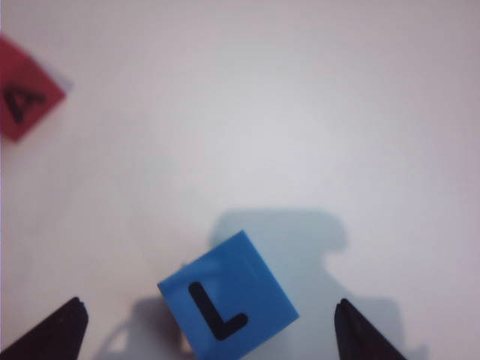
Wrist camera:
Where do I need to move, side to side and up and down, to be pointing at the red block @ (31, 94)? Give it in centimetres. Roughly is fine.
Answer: left 14 centimeters; up 1 centimeter
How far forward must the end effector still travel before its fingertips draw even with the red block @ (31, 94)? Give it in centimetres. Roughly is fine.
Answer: roughly 16 centimeters
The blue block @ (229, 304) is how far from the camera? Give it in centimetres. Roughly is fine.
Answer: roughly 17 centimeters
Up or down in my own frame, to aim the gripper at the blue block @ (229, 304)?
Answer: down
